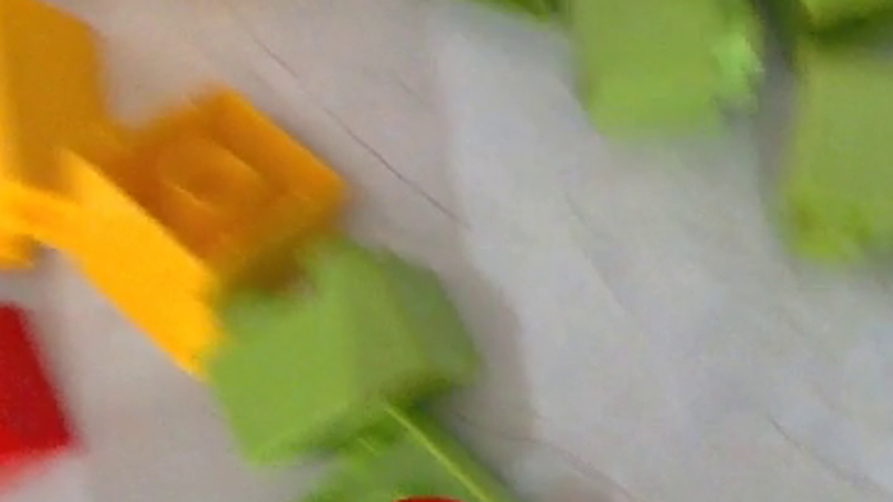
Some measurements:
Can you confirm whether the yellow-orange brick at (193, 205) is wider than 2 centimetres? -> Yep.
camera fixed. does the yellow-orange brick at (193, 205) move left or right to get centred horizontally? -> Right.
